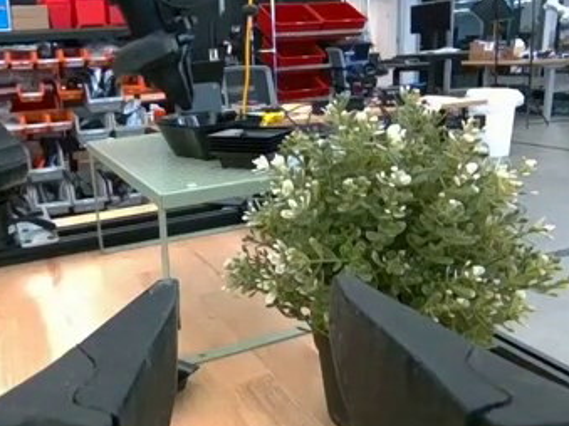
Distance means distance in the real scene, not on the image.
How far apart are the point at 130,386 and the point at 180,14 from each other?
56.2 centimetres

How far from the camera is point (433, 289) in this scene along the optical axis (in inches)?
12.02

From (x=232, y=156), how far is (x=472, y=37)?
5159 mm

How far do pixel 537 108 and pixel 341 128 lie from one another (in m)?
5.670

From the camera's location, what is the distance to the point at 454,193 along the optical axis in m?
0.310

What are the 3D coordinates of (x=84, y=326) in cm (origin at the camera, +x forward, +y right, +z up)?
(52.4, -20.0, -11.4)

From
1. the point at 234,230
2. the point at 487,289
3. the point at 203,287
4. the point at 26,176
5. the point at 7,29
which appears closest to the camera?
the point at 487,289

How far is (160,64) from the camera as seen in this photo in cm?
54.8

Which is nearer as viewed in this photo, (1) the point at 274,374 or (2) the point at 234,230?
(1) the point at 274,374

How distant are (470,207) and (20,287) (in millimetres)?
515

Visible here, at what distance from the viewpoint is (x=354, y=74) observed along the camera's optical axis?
3.616 meters

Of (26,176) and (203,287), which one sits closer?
(203,287)

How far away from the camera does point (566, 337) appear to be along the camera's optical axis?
2175 millimetres

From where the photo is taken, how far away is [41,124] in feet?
6.708

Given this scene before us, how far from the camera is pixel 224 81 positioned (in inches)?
94.79

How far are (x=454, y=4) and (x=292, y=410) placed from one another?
5239 millimetres

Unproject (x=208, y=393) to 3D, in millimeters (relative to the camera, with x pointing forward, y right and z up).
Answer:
(424, -60, -141)

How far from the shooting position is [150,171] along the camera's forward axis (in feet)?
1.613

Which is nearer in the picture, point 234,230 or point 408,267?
point 408,267

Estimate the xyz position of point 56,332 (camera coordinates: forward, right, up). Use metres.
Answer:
(0.508, -0.223, -0.118)

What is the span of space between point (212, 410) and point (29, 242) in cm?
42.9

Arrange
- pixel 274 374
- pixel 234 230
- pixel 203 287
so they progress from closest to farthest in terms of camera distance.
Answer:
pixel 274 374 → pixel 203 287 → pixel 234 230

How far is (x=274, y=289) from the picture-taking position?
0.324 meters
